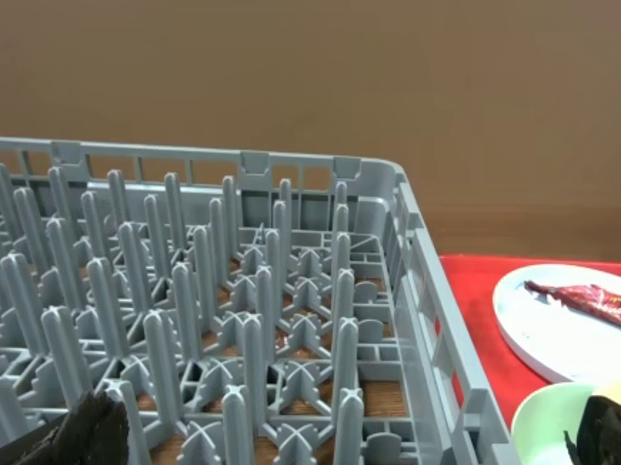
- how far do the fingers have to go forward to get to the white plate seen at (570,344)
I need it in centimetres.
- Approx. 24.6 centimetres.
- Q: lateral offset of the white plate from the end effector's fingertips. I need it in centimetres.
- Probably 18.2 centimetres to the right.
